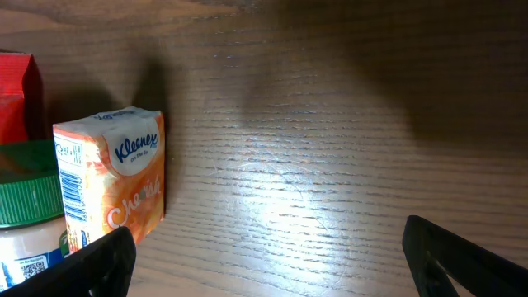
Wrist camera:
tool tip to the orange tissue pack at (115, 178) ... 0.075 m
